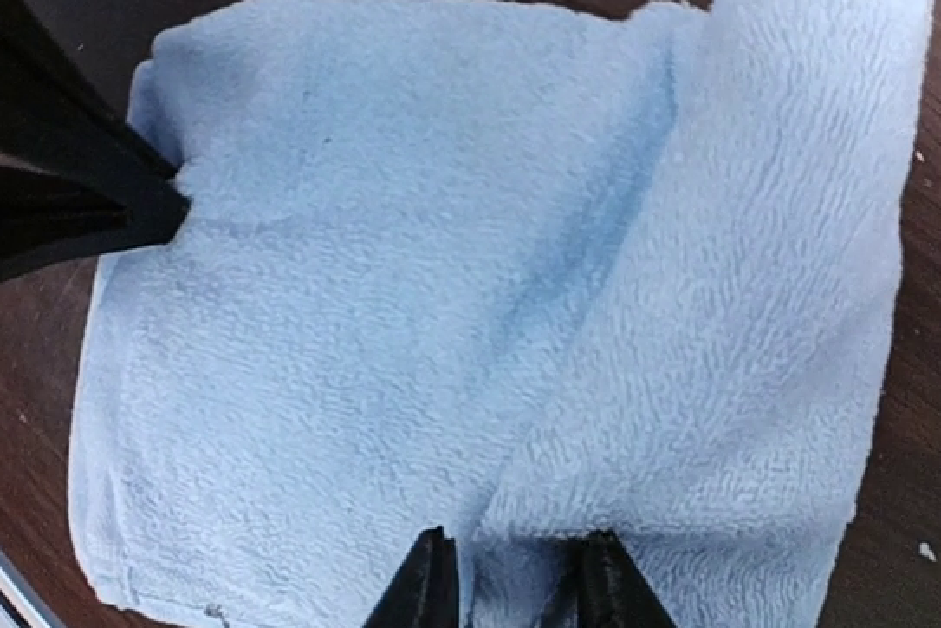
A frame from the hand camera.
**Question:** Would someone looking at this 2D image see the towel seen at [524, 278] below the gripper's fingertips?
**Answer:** no

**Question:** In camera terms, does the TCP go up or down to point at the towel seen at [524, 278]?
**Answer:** up

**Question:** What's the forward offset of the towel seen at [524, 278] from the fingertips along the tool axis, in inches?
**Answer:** 1.8 inches

